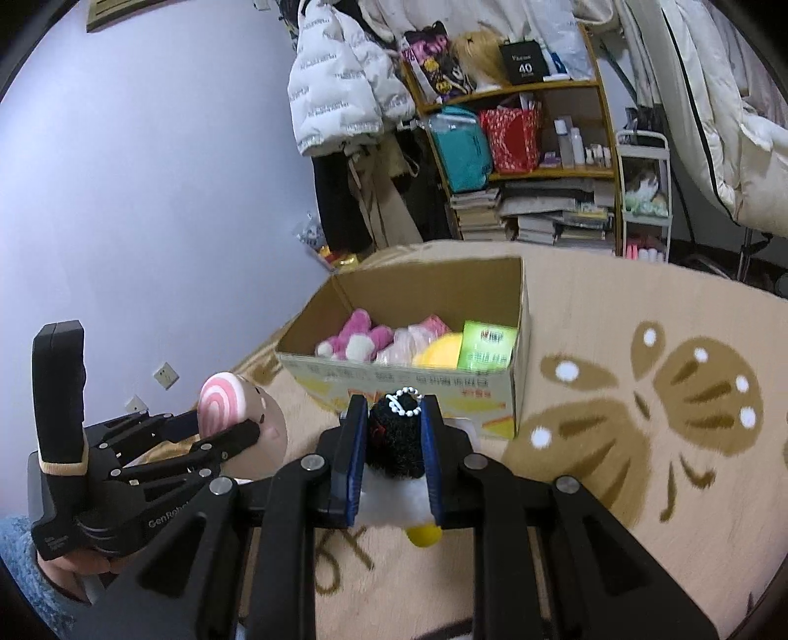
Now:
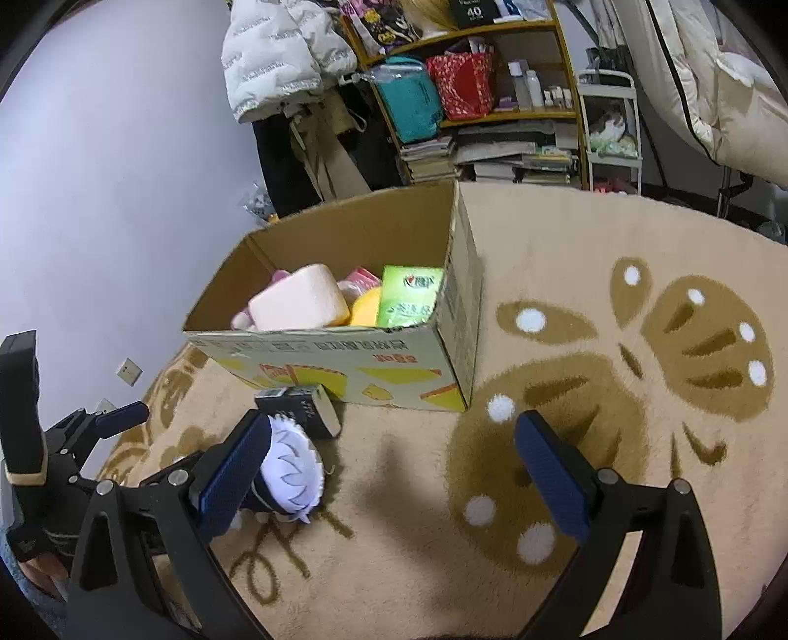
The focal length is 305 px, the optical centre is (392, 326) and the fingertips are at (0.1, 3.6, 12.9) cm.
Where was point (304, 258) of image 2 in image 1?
[382, 302]
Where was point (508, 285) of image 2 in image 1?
[551, 341]
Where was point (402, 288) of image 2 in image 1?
[479, 340]
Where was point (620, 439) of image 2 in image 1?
[630, 465]
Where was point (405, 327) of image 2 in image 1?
[490, 372]
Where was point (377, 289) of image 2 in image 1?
[452, 336]
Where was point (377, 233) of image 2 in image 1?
[452, 291]
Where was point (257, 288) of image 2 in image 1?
[338, 323]
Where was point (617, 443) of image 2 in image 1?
[627, 467]
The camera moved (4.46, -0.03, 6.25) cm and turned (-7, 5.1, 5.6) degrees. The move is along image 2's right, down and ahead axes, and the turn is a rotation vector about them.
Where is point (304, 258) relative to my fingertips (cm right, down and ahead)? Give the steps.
Match in image 1: (382, 302)
Lens distortion: too large to triangulate
Depth ≈ 32.5 cm
Right of the camera ≈ -9.9 cm
Down from the camera ≈ -7.6 cm
From the fingertips = (right, down, depth) − fingertips = (-9.9, -7.6, 32.5) − (0.1, 3.6, 12.9) = (-10.0, -11.2, 19.6) cm
If I closed now, would that point be between the fingertips? no
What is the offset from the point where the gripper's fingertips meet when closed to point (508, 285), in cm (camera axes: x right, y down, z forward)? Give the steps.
Match in image 1: (551, 341)
Lens distortion: too large to triangulate
Depth ≈ 28.1 cm
Right of the camera ≈ 11.4 cm
Down from the camera ≈ -4.0 cm
From the fingertips = (right, down, depth) − fingertips = (11.4, -4.0, 28.1) − (0.1, 3.6, 12.9) = (11.3, -7.6, 15.2) cm
If I closed now, would that point be between the fingertips? no
